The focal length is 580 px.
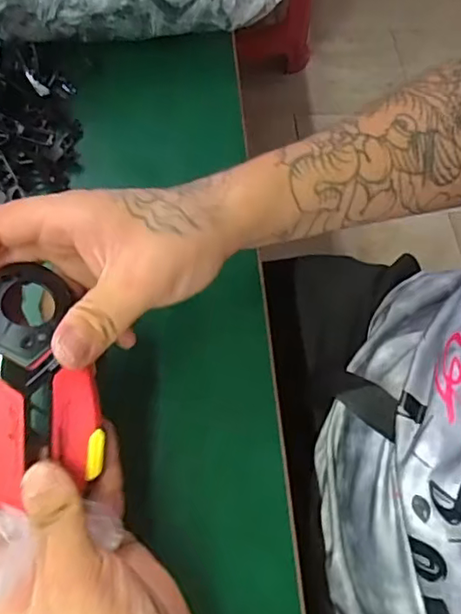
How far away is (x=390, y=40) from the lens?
5.030ft

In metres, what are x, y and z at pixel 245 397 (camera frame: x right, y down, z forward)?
(0.009, 0.058, 0.394)

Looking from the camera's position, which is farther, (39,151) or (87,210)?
(39,151)

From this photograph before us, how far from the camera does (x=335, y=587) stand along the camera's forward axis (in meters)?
0.42

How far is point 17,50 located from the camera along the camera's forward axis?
1.407 feet

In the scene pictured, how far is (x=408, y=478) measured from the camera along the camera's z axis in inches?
13.79

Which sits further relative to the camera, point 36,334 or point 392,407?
point 392,407

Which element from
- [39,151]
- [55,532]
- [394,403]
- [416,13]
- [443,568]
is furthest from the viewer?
[416,13]

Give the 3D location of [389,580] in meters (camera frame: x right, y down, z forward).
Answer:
(0.091, 0.157, 0.373)

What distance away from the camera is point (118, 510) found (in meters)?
0.31

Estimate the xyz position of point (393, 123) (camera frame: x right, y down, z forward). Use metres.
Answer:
(0.098, -0.112, 0.353)

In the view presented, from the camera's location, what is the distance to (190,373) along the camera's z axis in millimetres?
387

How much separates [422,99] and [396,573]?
0.927ft

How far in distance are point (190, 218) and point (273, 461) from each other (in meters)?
0.18

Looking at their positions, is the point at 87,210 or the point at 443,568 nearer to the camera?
the point at 87,210

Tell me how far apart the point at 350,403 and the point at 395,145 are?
161 mm

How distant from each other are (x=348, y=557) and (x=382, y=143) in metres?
0.26

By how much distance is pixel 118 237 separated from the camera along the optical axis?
0.928 feet

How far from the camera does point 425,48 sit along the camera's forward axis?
1542 mm

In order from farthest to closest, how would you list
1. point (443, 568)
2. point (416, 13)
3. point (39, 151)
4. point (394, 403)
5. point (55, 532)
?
1. point (416, 13)
2. point (39, 151)
3. point (394, 403)
4. point (443, 568)
5. point (55, 532)

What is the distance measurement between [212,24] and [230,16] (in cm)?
1.9

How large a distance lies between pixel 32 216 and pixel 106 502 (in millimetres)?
150

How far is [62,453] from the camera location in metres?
0.29
